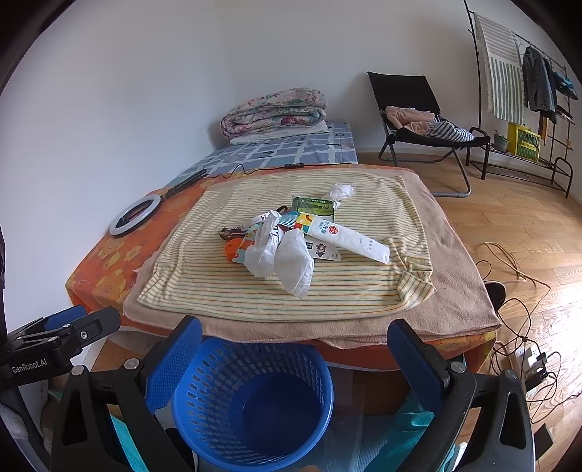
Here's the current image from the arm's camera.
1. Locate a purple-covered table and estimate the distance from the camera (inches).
I can't tell, because I don't see any purple-covered table.
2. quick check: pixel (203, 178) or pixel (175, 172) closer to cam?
Pixel (203, 178) is closer to the camera.
